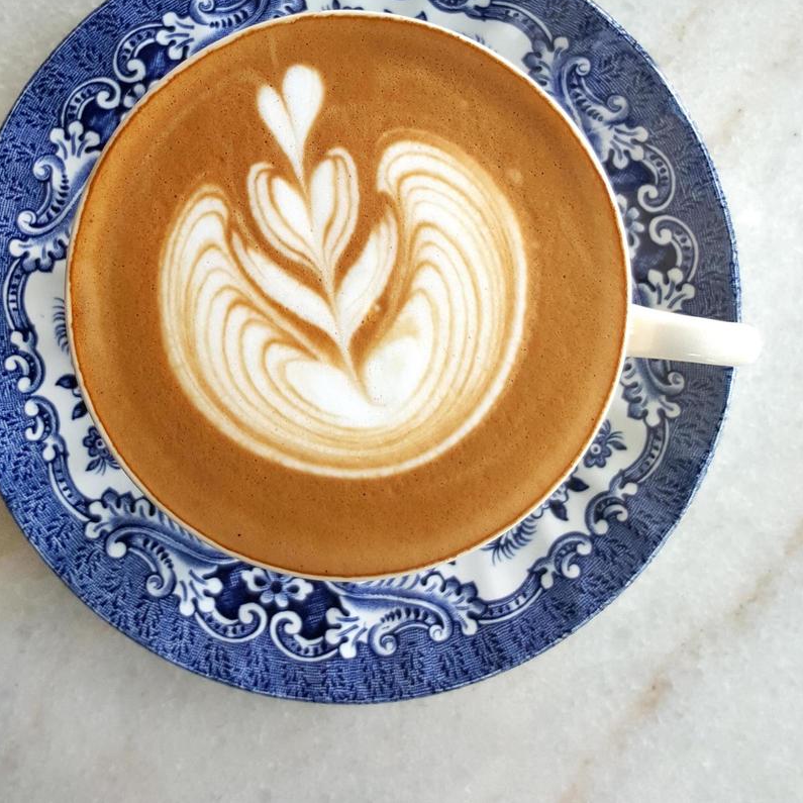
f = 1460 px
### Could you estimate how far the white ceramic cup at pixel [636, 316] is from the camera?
Depth: 0.262 metres.

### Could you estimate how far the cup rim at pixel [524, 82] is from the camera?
Depth: 0.260 metres.

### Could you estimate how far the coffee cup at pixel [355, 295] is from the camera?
Depth: 0.262 metres.

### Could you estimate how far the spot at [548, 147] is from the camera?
Depth: 0.261 metres.

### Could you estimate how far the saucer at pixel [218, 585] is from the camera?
Depth: 0.292 metres.

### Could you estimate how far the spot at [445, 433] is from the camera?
Depth: 0.264 metres.

